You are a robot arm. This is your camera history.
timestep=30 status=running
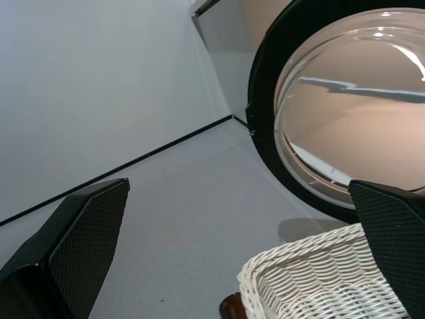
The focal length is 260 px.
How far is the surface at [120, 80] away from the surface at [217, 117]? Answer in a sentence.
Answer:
The surface at [120, 80] and the surface at [217, 117] are 0.69 metres apart.
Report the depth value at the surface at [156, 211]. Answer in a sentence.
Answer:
Seen from the camera, the surface at [156, 211] lies at a depth of 1.16 metres.
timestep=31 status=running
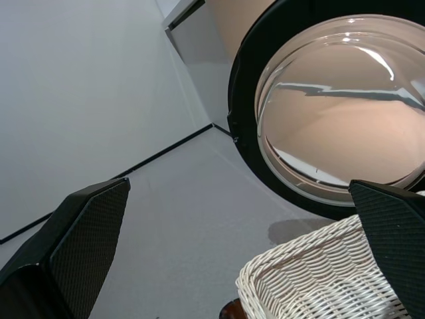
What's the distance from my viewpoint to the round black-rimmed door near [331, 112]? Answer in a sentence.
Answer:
The round black-rimmed door near [331, 112] is at a depth of 0.38 metres.
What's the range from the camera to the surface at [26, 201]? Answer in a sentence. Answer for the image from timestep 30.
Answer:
The surface at [26, 201] appears at a camera distance of 1.76 metres.
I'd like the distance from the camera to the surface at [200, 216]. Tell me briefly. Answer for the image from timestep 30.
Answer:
The surface at [200, 216] sits 1.02 metres from the camera.
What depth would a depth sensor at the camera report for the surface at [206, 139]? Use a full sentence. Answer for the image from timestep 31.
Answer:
The camera's distance to the surface at [206, 139] comes out to 1.73 metres.
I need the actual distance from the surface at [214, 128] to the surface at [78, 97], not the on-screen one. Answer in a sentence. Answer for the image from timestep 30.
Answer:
Going straight from the surface at [214, 128] to the surface at [78, 97] covers 0.88 metres.
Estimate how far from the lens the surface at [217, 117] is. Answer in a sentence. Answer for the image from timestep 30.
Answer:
The distance between the lens and the surface at [217, 117] is 1.88 metres.
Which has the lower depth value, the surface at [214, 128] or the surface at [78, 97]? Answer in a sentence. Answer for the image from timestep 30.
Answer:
Checking the surface at [214, 128] against the surface at [78, 97], the one with less depth is the surface at [78, 97].
